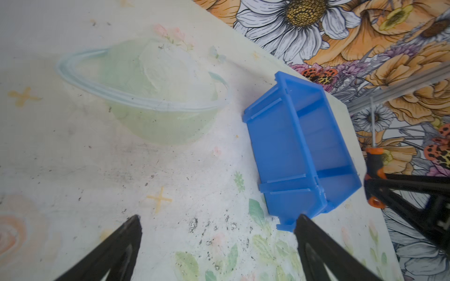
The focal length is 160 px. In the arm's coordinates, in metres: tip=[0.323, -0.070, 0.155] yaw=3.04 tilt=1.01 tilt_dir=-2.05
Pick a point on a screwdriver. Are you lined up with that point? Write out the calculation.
Screwdriver: at (374, 162)
Where the gripper would land if lowered vertically: (162, 221)
Gap right in the image ≈ 0.249 m
Gap up in the image ≈ 0.068 m
Image right, in the arm's axes = (cos(yaw), sin(yaw)) = (cos(3.04), sin(3.04)) = (-0.995, 0.101)
Image up, in the arm's axes = (-sin(yaw), cos(yaw)) = (-0.101, -0.995)
Move = gap right × image right + gap up × image up = 0.249 × (-0.995, 0.101) + 0.068 × (-0.101, -0.995) = (-0.255, -0.043) m
Target = tip + move = (0.323, -0.070) + (-0.255, -0.043) = (0.068, -0.113) m
Distance to move = √((-0.255)² + (-0.043)²) = 0.259 m
Lined up (within 0.02 m)? 0.259 ≥ 0.02, so no
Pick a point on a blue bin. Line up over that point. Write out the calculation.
Blue bin: at (308, 176)
Where the gripper would land if lowered vertically: (162, 221)
Gap right in the image ≈ 0.173 m
Gap up in the image ≈ 0.052 m
Image right, in the arm's axes = (cos(yaw), sin(yaw)) = (cos(3.04), sin(3.04)) = (-0.995, 0.101)
Image up, in the arm's axes = (-sin(yaw), cos(yaw)) = (-0.101, -0.995)
Move = gap right × image right + gap up × image up = 0.173 × (-0.995, 0.101) + 0.052 × (-0.101, -0.995) = (-0.177, -0.034) m
Target = tip + move = (0.323, -0.070) + (-0.177, -0.034) = (0.146, -0.104) m
Distance to move = √((-0.177)² + (-0.034)²) = 0.180 m
Lined up before moving (within 0.02 m)? 0.180 ≥ 0.02, so no
